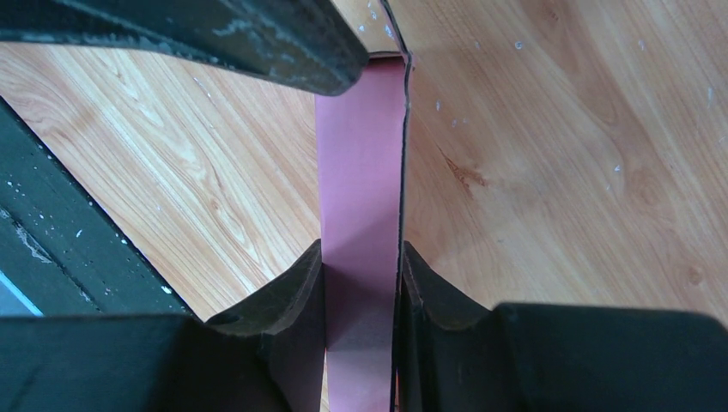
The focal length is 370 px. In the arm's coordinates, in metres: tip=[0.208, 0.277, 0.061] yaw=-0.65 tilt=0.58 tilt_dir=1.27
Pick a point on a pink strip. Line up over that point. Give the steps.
Pink strip: pixel (360, 118)
Spot straight below the gripper: (370, 208)
Gap right in the image ≈ 0.015 m, ignoring height (the point only appears left of the landing spot because of the viewpoint)
Gap up in the image ≈ 0.056 m
Image right, in the arm's axes = (cos(yaw), sin(yaw)) = (cos(-0.65), sin(-0.65)) = (0.796, -0.605)
Image up, in the arm's axes = (-sin(yaw), cos(yaw)) = (0.605, 0.796)
Move = gap right × image right + gap up × image up = 0.015 × (0.796, -0.605) + 0.056 × (0.605, 0.796) = (0.046, 0.036) m
New position = tip + move = (0.208, 0.277) + (0.046, 0.036) = (0.254, 0.313) m
Distance to move = √(0.046² + 0.036²) = 0.058 m
Lined up already (within 0.02 m)? 0.058 ≥ 0.02, so no
